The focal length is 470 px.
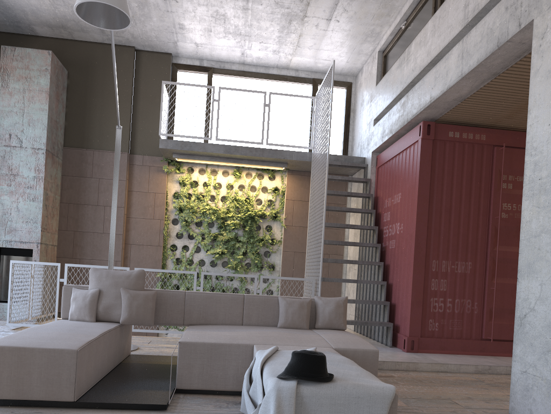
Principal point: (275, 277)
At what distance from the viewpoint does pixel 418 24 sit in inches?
262

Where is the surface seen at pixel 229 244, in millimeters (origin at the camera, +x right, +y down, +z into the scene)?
(-901, -660, 9245)

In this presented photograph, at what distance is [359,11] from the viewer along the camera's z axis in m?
7.22

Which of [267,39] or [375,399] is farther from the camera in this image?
[267,39]

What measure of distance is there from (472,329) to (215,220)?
5012 millimetres

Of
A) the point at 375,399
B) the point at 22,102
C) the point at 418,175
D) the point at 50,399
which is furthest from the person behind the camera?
the point at 22,102

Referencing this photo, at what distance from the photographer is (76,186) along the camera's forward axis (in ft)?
28.6

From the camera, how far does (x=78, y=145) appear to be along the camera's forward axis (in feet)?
28.6

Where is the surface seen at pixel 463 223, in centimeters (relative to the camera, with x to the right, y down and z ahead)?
(256, -74, 641)

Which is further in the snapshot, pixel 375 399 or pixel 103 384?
pixel 103 384

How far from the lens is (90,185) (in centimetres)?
873

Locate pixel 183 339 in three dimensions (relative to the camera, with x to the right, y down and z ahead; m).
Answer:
(-0.76, 0.51, 3.93)

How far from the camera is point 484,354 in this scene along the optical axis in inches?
254

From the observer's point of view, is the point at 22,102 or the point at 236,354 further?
the point at 22,102

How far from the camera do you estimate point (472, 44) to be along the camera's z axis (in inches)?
192

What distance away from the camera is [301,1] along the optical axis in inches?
278

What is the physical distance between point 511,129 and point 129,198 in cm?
652

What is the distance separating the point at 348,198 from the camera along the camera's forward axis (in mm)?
9350

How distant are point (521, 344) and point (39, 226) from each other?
7328 mm

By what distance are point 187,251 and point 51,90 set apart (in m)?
3.61

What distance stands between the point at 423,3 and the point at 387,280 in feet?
12.8

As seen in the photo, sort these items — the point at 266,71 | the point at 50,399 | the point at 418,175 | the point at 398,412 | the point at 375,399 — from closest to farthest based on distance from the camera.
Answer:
the point at 375,399 < the point at 50,399 < the point at 398,412 < the point at 418,175 < the point at 266,71

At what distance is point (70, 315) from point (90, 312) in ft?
0.81
